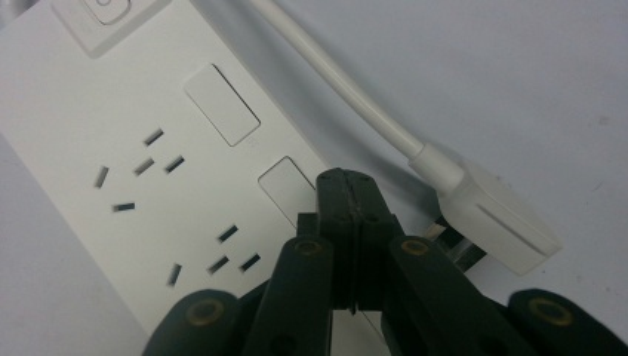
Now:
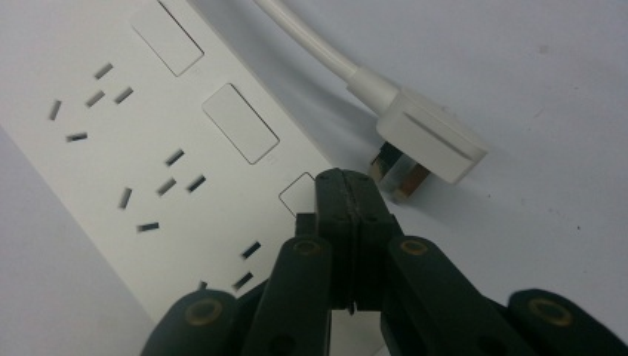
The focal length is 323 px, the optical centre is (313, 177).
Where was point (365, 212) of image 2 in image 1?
on the gripper
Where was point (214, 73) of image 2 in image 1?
[272, 145]
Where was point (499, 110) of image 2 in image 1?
[556, 182]
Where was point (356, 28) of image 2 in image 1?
[409, 91]
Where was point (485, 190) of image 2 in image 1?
[540, 266]
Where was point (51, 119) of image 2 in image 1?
[99, 186]
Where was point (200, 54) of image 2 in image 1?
[258, 124]
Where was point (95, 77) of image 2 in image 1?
[147, 144]
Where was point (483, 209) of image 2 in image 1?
[538, 286]
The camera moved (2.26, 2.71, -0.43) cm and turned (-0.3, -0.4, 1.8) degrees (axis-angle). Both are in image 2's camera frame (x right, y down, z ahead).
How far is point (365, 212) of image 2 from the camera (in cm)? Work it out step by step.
Same point in image 1: it moves with the camera, so can't triangulate
Depth by eye: about 7.8 cm
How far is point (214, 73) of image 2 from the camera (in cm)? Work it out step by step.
Same point in image 1: (272, 145)
Lens distortion: small
Without the rotation = (272, 145) rotated by (0.3, 0.4, -1.8) degrees = (273, 145)
Disparity in y = 145 - 73 = 72 px
Pixels from centre = 145 - 177 = -32 px
Depth = (focal length * move down - pixels from centre * move ahead) / disparity = (323 * 2.71 - (-32) * (-0.43)) / 72 = (875.33 - 13.76) / 72 = 861.57 / 72 = 12.0 cm
